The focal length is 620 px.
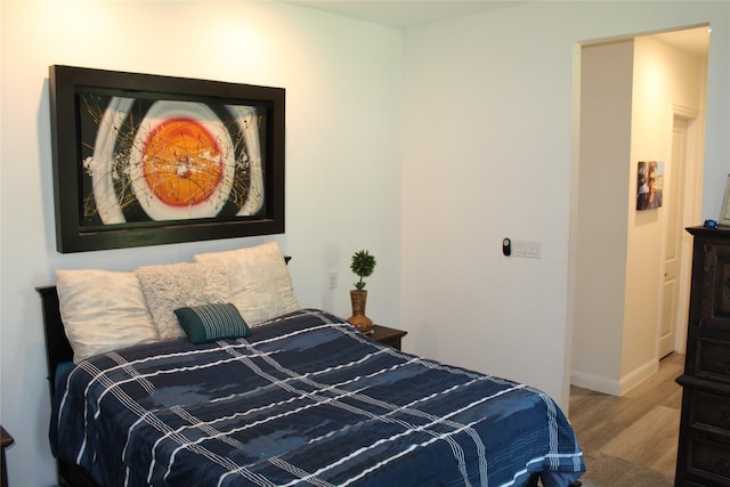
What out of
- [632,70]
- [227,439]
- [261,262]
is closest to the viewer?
[227,439]

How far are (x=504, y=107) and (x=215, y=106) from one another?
5.99 feet

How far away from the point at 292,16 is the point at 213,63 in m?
0.66

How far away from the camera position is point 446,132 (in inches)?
171

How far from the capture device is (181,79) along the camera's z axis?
3.31m

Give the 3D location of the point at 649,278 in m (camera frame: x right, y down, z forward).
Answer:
(2.28, 0.28, 4.98)

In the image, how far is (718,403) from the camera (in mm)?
2871

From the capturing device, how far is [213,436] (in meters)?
2.17

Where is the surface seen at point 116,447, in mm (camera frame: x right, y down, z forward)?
(-938, 772, 2348)

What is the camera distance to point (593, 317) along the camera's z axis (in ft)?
15.7

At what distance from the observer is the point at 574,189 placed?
3795 mm

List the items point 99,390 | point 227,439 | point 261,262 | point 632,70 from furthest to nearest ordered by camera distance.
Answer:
point 632,70 → point 261,262 → point 99,390 → point 227,439

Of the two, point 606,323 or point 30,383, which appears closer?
point 30,383

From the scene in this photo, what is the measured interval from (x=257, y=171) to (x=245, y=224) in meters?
0.33

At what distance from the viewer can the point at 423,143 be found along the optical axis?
448 cm

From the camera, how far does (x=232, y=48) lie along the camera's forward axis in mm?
3590

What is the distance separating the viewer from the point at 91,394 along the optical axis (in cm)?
258

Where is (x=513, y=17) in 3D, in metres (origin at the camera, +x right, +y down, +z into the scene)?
(0.94, -1.43, 3.92)

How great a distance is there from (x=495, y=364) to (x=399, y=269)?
1.01m

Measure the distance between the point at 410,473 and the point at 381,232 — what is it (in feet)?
8.87

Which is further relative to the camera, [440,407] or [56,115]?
[56,115]

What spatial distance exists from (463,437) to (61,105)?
231 cm

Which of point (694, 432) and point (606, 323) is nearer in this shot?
point (694, 432)
